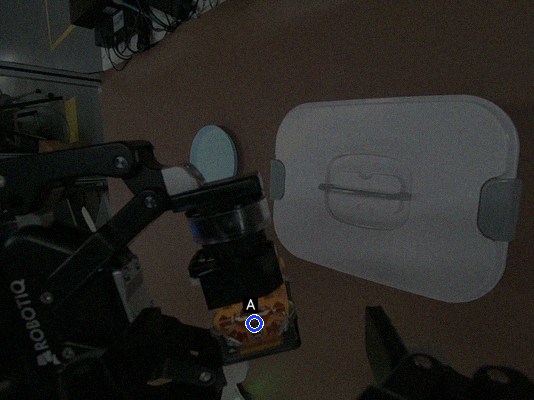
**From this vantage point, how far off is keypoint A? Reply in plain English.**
In camera coordinates, keypoint A has a depth of 14cm.

